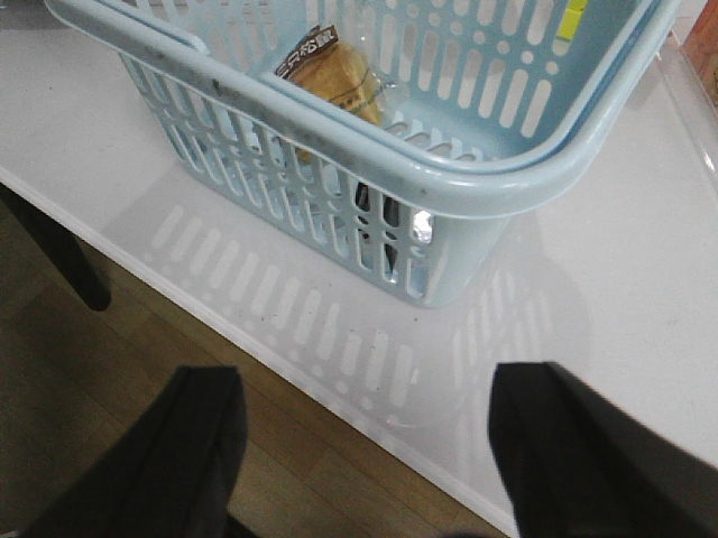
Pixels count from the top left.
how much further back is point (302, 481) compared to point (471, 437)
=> 706 mm
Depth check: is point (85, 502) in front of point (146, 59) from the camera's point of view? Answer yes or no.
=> Yes
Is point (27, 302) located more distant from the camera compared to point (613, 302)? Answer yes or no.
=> Yes
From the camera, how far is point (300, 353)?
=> 378 mm
